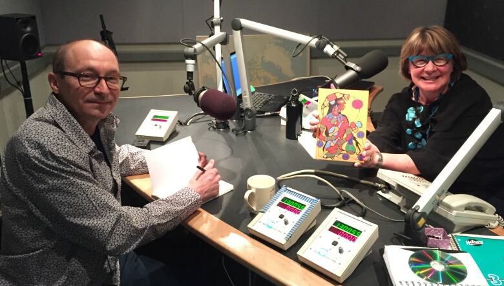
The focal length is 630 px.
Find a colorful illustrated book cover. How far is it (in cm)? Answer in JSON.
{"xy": [342, 124], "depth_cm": 178.5}
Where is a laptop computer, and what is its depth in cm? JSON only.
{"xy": [256, 96], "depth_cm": 252.4}
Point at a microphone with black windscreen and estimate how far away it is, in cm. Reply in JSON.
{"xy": [362, 68], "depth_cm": 178.4}
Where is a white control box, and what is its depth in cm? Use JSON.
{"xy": [338, 244], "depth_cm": 145.9}
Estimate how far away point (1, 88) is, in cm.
266.8
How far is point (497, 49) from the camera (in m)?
2.918
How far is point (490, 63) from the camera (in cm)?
295.0
